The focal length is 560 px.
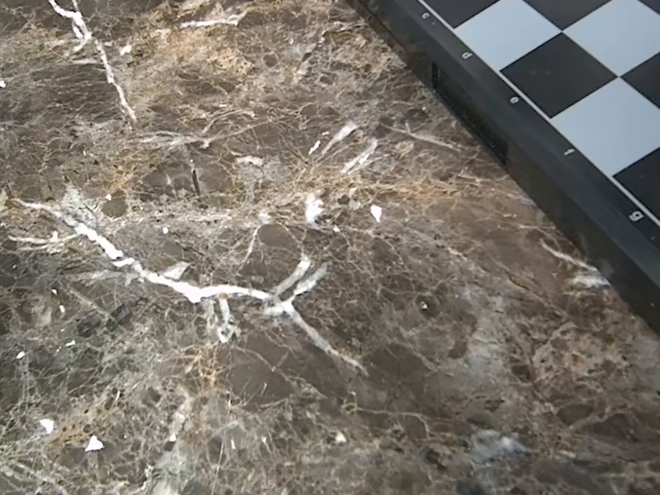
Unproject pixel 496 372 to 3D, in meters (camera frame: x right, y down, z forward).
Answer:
(0.062, 0.044, 0.236)

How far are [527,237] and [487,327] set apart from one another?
4.2 cm

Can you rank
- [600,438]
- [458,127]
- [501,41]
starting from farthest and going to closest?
[458,127] → [501,41] → [600,438]

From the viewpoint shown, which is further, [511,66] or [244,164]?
[244,164]

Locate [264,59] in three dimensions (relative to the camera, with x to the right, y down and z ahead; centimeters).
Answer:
(-4.1, -10.6, 32.7)

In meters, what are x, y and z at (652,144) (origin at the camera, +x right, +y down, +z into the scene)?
(0.119, -0.038, 0.232)

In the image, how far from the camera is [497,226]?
0.261m

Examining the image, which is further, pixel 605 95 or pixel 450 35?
pixel 450 35

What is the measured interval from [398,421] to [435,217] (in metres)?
0.086

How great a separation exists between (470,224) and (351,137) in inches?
2.88

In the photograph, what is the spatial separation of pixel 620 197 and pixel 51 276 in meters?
0.268

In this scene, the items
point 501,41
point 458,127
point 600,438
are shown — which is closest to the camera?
point 600,438

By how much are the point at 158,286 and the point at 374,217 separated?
0.112m

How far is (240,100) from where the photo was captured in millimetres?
318

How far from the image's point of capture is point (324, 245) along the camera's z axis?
0.886ft

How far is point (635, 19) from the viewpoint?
257 millimetres

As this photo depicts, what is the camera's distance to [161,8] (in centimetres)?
36.6

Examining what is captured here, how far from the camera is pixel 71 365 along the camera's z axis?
26.5 cm

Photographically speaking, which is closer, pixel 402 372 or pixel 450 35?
pixel 402 372

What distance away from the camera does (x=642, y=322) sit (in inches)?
9.29

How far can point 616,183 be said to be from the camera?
0.228 metres

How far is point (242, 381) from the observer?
0.818ft

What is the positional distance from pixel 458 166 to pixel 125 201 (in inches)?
6.98
